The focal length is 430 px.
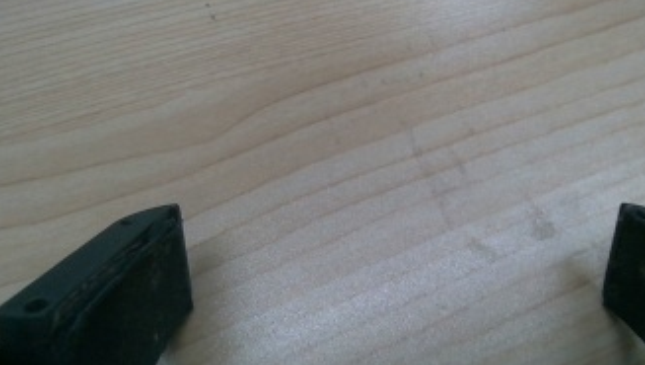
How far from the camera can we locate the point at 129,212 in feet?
0.37

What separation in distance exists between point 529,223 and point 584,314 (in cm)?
2.3

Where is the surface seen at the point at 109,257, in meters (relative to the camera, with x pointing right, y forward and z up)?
(-0.032, 0.067, -0.011)

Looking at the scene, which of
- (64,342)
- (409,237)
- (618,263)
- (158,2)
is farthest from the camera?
(158,2)

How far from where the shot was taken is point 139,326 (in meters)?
0.07

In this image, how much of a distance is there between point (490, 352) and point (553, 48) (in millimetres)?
92

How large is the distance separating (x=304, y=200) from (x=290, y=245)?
12 mm

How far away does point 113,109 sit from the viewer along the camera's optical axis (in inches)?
5.08

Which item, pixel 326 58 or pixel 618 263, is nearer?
pixel 618 263

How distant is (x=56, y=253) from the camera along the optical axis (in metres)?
0.11

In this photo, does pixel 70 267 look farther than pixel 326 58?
No

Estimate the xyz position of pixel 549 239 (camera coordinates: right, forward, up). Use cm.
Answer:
(5.4, 9.8, -1.4)

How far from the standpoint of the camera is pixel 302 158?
0.379ft

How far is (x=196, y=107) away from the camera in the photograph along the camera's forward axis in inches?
4.98

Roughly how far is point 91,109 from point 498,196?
117 mm

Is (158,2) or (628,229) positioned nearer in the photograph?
(628,229)

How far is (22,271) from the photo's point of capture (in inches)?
4.25

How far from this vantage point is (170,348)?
0.315 feet

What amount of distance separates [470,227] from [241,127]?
67 millimetres

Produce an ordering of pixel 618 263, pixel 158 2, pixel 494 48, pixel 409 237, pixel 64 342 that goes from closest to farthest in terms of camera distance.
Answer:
1. pixel 64 342
2. pixel 618 263
3. pixel 409 237
4. pixel 494 48
5. pixel 158 2

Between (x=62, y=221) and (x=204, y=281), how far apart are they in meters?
0.04

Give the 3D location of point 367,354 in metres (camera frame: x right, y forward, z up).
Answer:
(0.010, 0.091, -0.037)

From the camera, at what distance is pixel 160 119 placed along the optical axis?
0.413 ft
